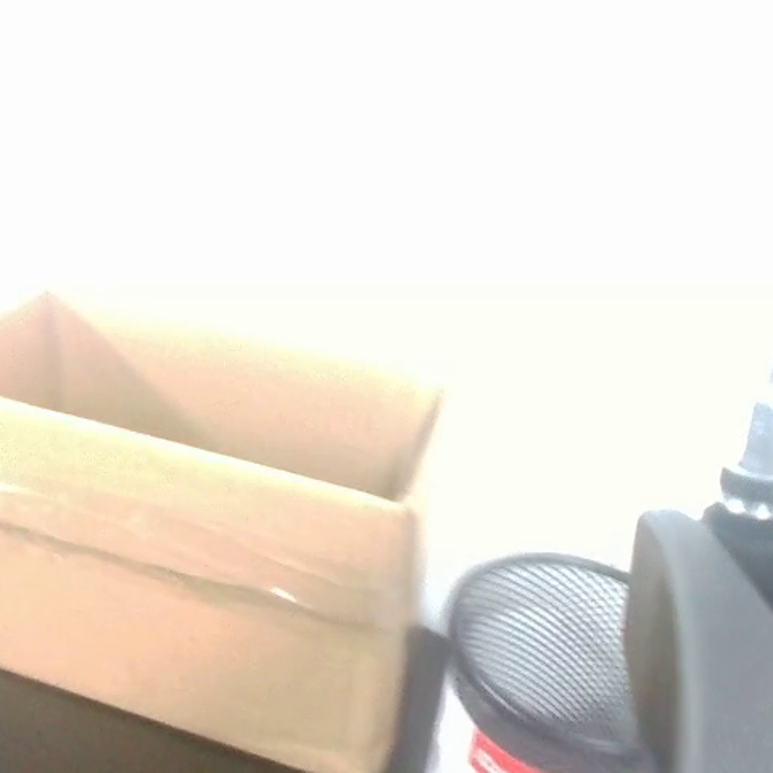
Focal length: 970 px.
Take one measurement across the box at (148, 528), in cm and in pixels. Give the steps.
Physical size ≈ 16.8 cm
Edge pixels: (91, 697), (215, 334)
Size in pixels = √((215 − 91)² + (697 − 334)²) = 384 px
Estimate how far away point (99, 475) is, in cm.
36.1
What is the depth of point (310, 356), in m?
0.44
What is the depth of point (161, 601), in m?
0.38
